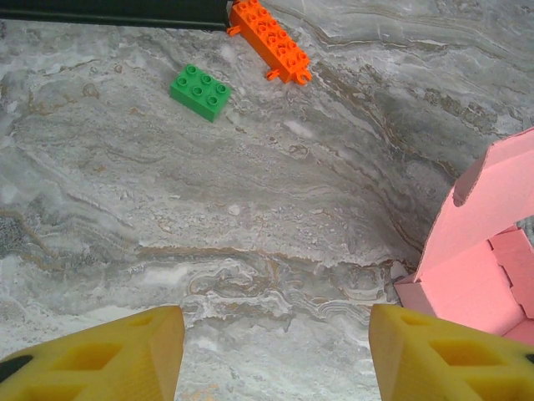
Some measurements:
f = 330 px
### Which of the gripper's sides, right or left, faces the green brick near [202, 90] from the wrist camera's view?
left

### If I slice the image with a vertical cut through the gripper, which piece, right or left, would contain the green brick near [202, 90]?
left

